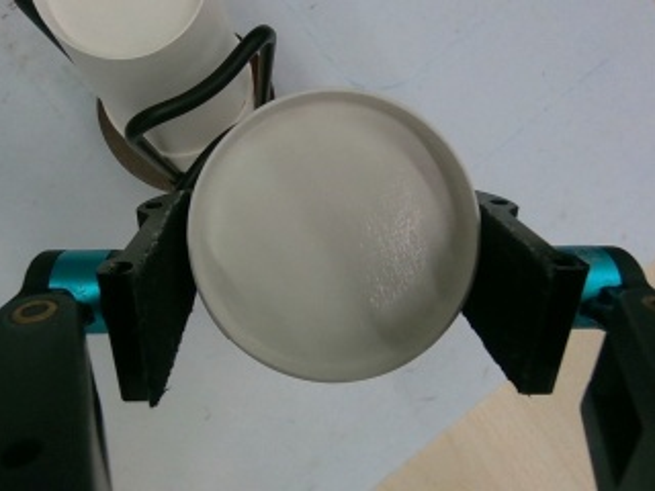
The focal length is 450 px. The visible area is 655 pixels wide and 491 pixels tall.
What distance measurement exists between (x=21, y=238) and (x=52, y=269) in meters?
0.226

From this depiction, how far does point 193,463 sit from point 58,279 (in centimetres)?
23.6

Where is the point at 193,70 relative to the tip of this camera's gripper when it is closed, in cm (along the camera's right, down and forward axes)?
(-4.4, -6.6, 3.6)

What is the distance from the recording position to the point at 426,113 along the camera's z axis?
292 mm

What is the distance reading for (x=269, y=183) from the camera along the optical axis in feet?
0.310

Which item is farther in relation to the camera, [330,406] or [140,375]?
[330,406]

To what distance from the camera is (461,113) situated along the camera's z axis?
0.297m

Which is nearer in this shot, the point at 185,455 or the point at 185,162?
the point at 185,162

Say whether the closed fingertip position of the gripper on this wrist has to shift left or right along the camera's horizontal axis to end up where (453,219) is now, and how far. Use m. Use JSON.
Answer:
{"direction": "right", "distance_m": 0.028}

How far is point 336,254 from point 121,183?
21.9 centimetres

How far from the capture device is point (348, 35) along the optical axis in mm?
287

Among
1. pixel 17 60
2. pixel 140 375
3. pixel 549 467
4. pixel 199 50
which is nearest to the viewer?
pixel 140 375

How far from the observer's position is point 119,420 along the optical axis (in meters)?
0.265

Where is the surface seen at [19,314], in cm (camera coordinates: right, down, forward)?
(-4.8, 1.1, 6.5)

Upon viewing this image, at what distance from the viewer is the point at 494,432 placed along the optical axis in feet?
0.978

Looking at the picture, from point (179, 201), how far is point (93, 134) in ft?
0.695

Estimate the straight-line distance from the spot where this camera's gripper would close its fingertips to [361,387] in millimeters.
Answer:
194

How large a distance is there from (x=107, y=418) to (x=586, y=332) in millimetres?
313

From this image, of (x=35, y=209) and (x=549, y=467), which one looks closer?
(x=35, y=209)

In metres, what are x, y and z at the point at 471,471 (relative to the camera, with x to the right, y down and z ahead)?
(0.092, 0.146, 0.296)

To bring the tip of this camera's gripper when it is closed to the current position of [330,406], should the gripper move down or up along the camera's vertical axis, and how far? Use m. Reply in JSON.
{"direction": "down", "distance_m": 0.096}

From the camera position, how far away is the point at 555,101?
30.5 cm

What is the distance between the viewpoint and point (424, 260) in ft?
0.316

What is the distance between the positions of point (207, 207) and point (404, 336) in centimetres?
4.9

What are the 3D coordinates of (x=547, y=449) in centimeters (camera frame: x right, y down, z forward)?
(14.3, 13.3, 30.3)

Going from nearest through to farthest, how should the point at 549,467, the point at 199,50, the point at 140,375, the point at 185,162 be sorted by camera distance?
1. the point at 140,375
2. the point at 199,50
3. the point at 185,162
4. the point at 549,467

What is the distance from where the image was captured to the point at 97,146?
0.869ft
